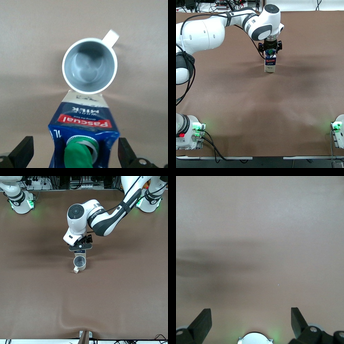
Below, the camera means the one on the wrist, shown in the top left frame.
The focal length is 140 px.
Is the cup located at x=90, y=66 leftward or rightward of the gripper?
Right
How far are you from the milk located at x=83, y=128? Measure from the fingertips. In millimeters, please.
About 35mm
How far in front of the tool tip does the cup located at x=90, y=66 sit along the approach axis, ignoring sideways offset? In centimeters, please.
About 15.2cm
